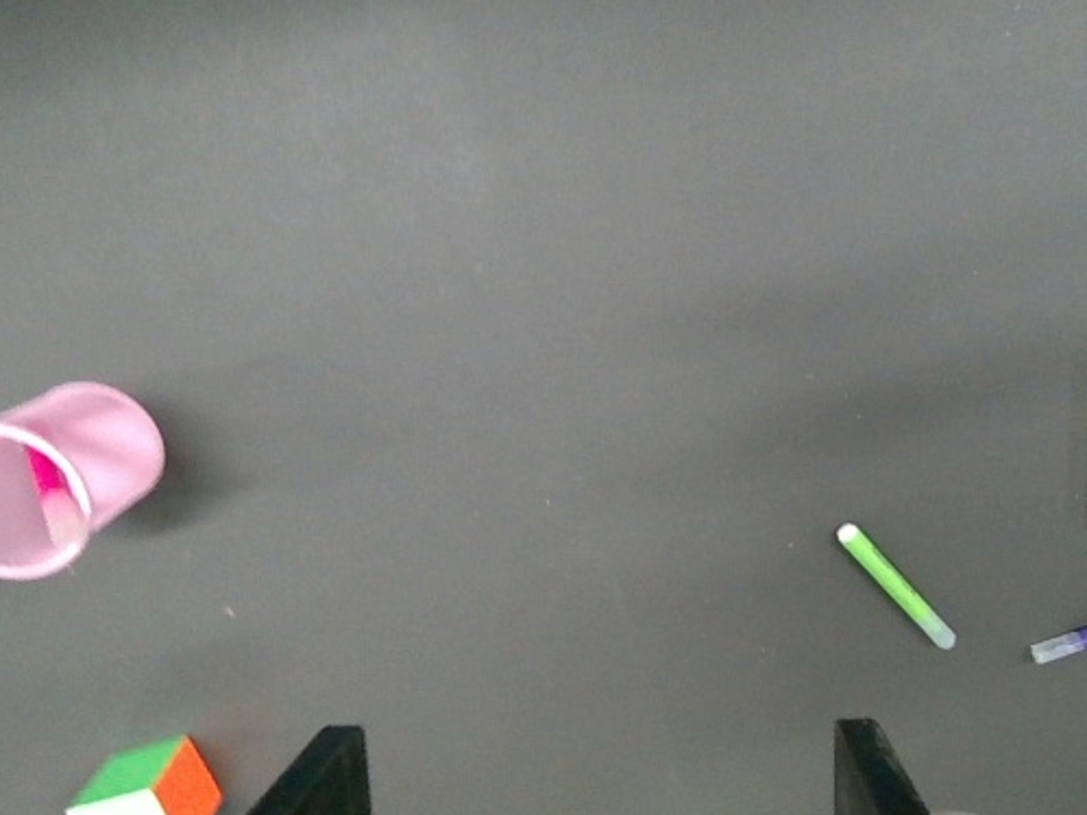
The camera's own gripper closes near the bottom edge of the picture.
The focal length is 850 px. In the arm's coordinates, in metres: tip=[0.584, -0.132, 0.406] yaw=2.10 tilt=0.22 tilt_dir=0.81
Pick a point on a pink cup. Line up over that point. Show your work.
Pink cup: at (88, 465)
Where the gripper would land: (602, 376)
Offset right in the picture ≈ -0.289 m
Offset up in the picture ≈ -0.025 m
Picture right, in the arm's axes = (cos(yaw), sin(yaw)) = (cos(2.10), sin(2.10)) = (-0.505, 0.863)
Picture up, in the arm's axes = (-sin(yaw), cos(yaw)) = (-0.863, -0.505)
Move = offset right × picture right + offset up × picture up = -0.289 × (-0.505, 0.863) + (-0.025) × (-0.863, -0.505) = (0.168, -0.237) m
Goal = tip + move = (0.584, -0.132) + (0.168, -0.237) = (0.752, -0.369) m
Distance to move = √(0.168² + (-0.237)²) = 0.291 m
Already lined up (within 0.02 m)? 0.291 ≥ 0.02, so no
